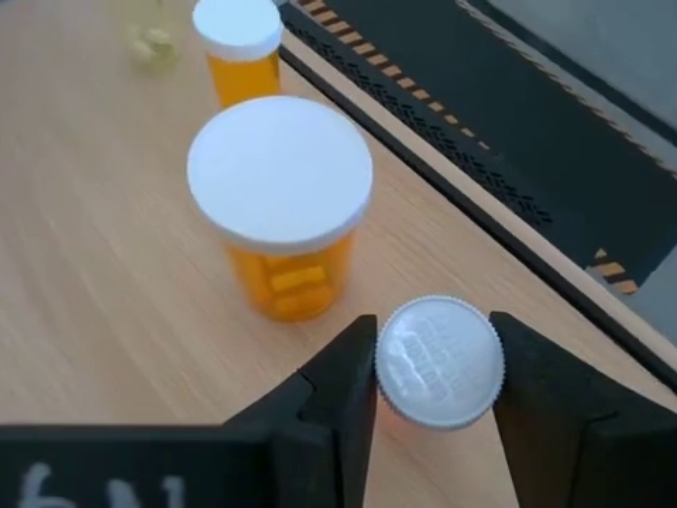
**Question:** Please report the distance between the lens and the white cap. Reply in plain English.
**Answer:** Maybe 10.6 cm.

**Question:** Say the depth of the small pink-bodied medicine bottle. Reply in plain English.
**Answer:** Approximately 8.9 cm.

**Question:** What's the grasp width for the small pink-bodied medicine bottle? Reply in plain English.
**Answer:** I'd say 2.5 cm.

